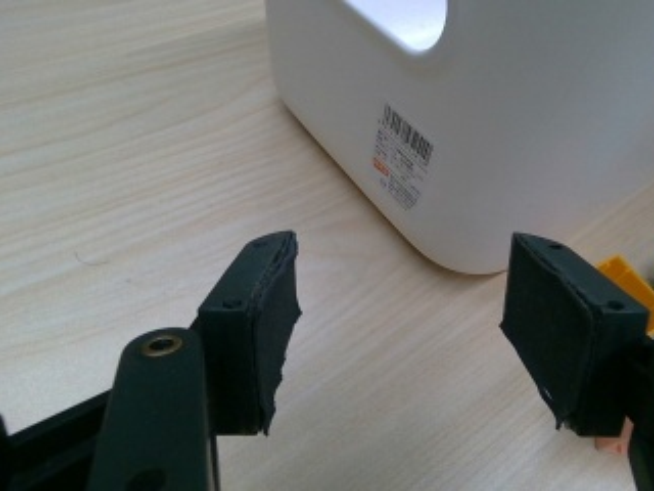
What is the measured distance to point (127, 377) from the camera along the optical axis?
0.210ft

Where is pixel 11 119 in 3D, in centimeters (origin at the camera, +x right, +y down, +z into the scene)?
(-15.3, -6.1, 22.8)

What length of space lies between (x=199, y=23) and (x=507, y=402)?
0.281m

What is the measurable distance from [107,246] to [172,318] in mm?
45

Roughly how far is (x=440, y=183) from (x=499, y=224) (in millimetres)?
25

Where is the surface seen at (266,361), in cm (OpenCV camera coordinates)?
(-1.1, 2.1, 8.0)

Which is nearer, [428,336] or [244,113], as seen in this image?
[428,336]

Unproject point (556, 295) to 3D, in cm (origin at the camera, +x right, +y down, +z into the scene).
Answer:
(4.3, 0.9, 7.9)

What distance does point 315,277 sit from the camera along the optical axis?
0.183m

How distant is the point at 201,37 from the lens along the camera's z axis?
0.281m

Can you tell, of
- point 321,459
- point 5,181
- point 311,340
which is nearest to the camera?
point 321,459

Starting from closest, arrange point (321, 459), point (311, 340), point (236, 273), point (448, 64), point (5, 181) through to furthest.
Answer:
1. point (236, 273)
2. point (448, 64)
3. point (321, 459)
4. point (311, 340)
5. point (5, 181)

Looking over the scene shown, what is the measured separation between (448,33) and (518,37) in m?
0.018

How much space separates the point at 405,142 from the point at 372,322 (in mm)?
70

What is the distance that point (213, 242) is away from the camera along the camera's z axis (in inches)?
7.53

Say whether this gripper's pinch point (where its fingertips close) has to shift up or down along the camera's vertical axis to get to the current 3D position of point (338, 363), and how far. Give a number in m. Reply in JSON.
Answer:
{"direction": "down", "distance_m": 0.035}

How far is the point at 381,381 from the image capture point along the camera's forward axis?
15.9 centimetres

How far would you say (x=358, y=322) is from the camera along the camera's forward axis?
0.565 ft

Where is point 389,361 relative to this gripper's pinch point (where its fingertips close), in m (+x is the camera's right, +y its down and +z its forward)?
(0.004, 0.035, 0.051)

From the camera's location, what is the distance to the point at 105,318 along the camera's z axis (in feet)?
0.555

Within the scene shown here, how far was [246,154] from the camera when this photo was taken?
0.223 meters

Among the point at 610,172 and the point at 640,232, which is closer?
the point at 610,172

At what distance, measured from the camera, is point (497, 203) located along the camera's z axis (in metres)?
0.139

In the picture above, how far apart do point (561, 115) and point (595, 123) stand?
15 millimetres

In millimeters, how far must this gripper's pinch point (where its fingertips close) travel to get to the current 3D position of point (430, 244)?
62

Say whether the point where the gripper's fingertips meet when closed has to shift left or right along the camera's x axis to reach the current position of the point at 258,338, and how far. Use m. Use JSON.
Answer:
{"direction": "left", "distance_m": 0.031}
